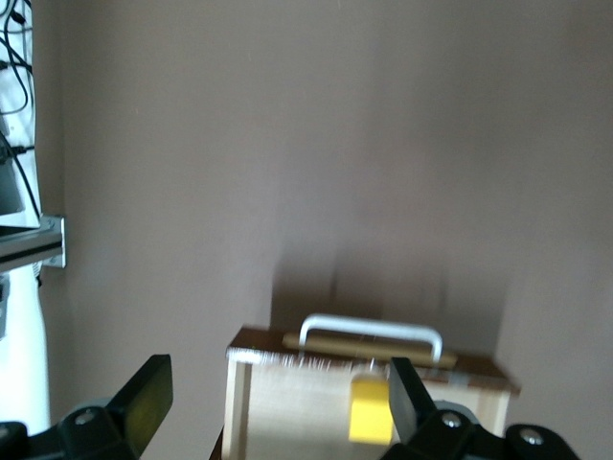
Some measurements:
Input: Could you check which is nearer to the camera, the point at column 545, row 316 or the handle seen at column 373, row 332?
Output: the handle seen at column 373, row 332
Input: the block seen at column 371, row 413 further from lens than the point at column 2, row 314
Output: no
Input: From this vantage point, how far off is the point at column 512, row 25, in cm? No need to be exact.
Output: ~49 centimetres
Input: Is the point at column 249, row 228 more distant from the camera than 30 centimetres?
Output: yes
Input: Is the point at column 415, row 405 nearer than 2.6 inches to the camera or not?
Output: no
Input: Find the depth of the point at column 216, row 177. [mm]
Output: ~574 millimetres
